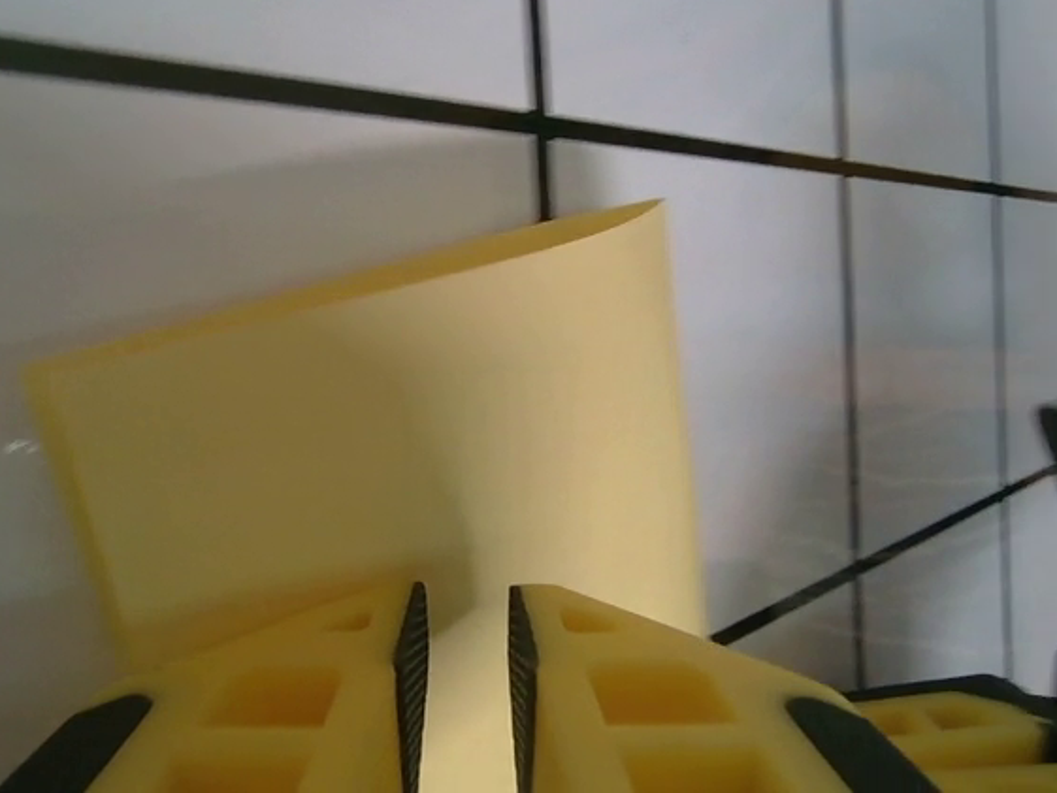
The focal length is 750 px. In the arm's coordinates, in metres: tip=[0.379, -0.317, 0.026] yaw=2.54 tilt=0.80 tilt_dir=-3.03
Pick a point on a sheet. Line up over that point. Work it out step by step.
Sheet: at (424, 419)
Spot straight below the gripper: (410, 591)
Error right in the image: about 0.002 m
Error up in the image: about 0.024 m
Image right, in the arm's axes = (cos(yaw), sin(yaw)) = (cos(2.54), sin(2.54)) = (-0.824, 0.566)
Image up, in the arm's axes = (-sin(yaw), cos(yaw)) = (-0.566, -0.824)
Move = error right * image right + error up * image up = 0.002 * (-0.824, 0.566) + 0.024 * (-0.566, -0.824) = (-0.015, -0.019) m
Target = tip + move = (0.379, -0.317) + (-0.015, -0.019) = (0.364, -0.336) m
Length of the move = sqrt((-0.015)^2 + (-0.019)^2) = 0.024 m
Already lined up (within 0.02 m)? 0.024 >= 0.02, so no
